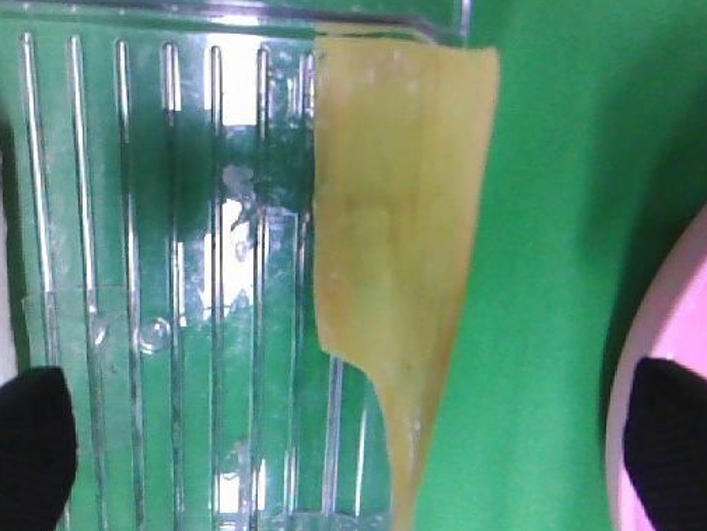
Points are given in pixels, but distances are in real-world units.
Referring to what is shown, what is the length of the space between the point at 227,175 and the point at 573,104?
0.289 feet

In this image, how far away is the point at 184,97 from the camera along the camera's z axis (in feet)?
0.545

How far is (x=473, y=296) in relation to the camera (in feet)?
0.614

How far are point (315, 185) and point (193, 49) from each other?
0.044 metres

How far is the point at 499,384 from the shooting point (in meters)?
0.197

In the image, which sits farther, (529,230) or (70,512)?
(70,512)

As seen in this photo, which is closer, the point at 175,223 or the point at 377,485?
the point at 175,223

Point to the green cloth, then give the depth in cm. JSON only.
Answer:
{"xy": [549, 205], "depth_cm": 17.9}

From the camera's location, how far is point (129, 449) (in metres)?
0.200

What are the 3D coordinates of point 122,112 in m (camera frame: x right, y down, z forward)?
(-0.056, -0.037, 0.167)

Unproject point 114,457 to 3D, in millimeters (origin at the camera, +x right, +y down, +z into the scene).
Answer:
(-68, 54, 201)

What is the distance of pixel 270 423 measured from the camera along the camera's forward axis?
0.198 metres

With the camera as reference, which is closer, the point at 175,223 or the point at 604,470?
the point at 175,223

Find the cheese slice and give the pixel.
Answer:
(388, 240)

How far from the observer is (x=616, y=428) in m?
0.173

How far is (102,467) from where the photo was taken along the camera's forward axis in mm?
202

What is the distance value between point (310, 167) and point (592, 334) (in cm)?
9.0

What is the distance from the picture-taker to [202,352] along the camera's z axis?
0.623 ft
